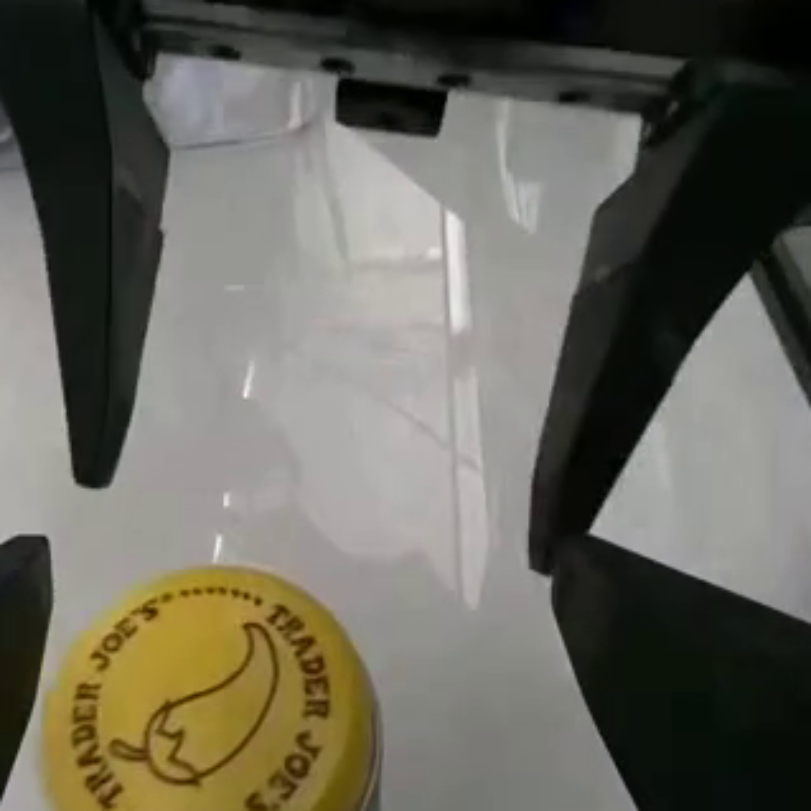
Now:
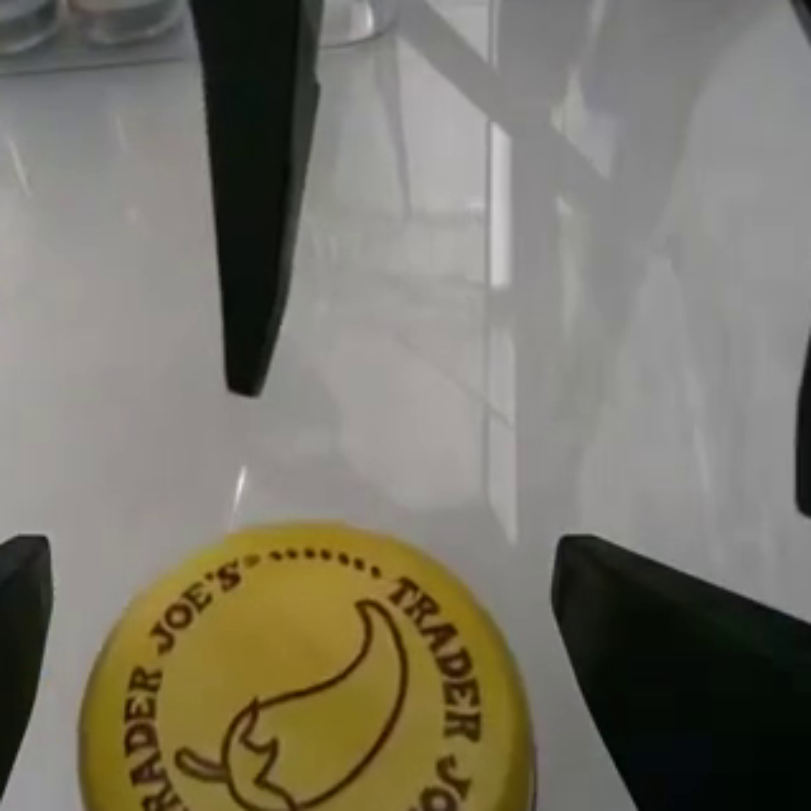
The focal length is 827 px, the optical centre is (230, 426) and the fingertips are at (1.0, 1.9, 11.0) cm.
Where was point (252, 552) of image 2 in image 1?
[167, 592]
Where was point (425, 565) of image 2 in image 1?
[296, 595]
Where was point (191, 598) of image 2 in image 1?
[122, 629]
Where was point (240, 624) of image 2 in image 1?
[158, 646]
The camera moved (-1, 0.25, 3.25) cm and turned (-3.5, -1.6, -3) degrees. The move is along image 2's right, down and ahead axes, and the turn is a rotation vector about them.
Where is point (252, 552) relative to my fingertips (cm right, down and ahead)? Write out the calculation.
In image 1: (167, 592)
Lens distortion: small
With the camera's turn undone = (167, 592) rotated by (3.5, 1.6, 3) degrees = (184, 537)
Disparity in x = 184 - 252 = -68 px
Pixels from centre = 184 - 230 = -46 px
Depth = (focal length · move right - pixels from centre · move ahead) / disparity = (827 · (-1) - (-46) · 3.25) / (-68) = (-827 - (-149.5)) / (-68) = -677.5 / (-68) = 10.0 cm
Right of the camera = (x - centre x) · depth / focal length = (252 - 230) · 10.0 / 827 = 0.3 cm
Down from the camera = (y - centre y) · depth / focal length = (552 - 426) · 10.0 / 827 = 1.5 cm
Offset = (right, down, depth) - fingertips = (0.3, 1.5, 10.0) - (1.0, 1.9, 11.0) = (-0.7, -0.4, -1.0) cm
Between the fingers? yes
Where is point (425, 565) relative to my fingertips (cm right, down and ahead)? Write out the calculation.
In image 1: (296, 595)
Lens distortion: small
With the camera's turn undone = (296, 595) rotated by (3.5, 1.6, 3) degrees = (311, 547)
Disparity in x = 311 - 425 = -114 px
Pixels from centre = 311 - 230 = 81 px
Depth = (focal length · move right - pixels from centre · move ahead) / disparity = (827 · (-1) - 81 · 3.25) / (-114) = (-827 - 263.25) / (-114) = -1090.25 / (-114) = 9.6 cm
Right of the camera = (x - centre x) · depth / focal length = (425 - 230) · 9.6 / 827 = 2.3 cm
Down from the camera = (y - centre y) · depth / focal length = (565 - 426) · 9.6 / 827 = 1.6 cm
Offset = (right, down, depth) - fingertips = (2.3, 1.6, 9.6) - (1.0, 1.9, 11.0) = (1.3, -0.3, -1.4) cm
Between the fingers? yes
